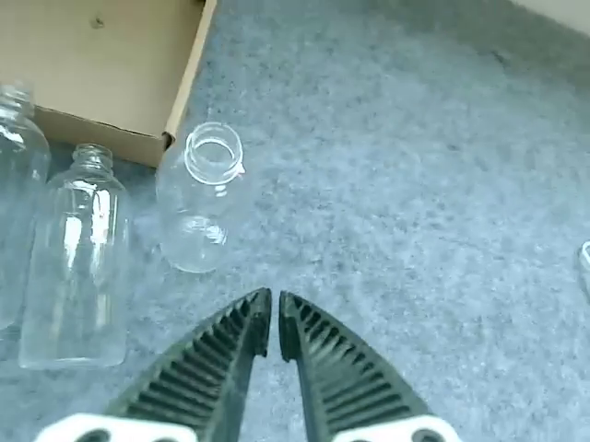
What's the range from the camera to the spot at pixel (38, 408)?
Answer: 18.5 centimeters
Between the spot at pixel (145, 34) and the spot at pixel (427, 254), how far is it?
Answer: 23.4 centimeters
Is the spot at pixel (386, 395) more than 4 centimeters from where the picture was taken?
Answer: Yes
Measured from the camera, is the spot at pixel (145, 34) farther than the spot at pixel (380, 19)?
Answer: No
